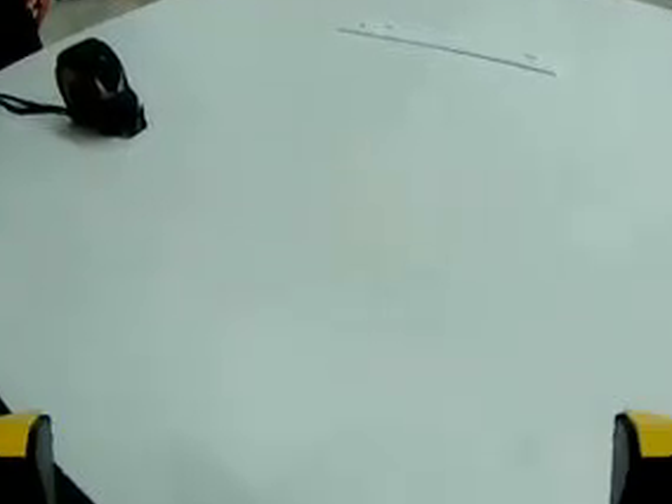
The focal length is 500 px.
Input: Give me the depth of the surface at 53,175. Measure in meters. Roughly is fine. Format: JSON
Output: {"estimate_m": 0.39}
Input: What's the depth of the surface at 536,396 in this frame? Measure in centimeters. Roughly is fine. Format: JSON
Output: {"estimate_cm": 23}
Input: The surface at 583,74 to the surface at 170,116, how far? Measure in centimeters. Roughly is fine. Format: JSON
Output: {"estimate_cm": 48}
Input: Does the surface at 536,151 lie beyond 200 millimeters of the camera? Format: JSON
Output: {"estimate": true}
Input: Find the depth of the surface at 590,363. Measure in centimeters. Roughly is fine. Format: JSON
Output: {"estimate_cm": 24}
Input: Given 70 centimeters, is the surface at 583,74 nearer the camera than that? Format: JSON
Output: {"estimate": true}
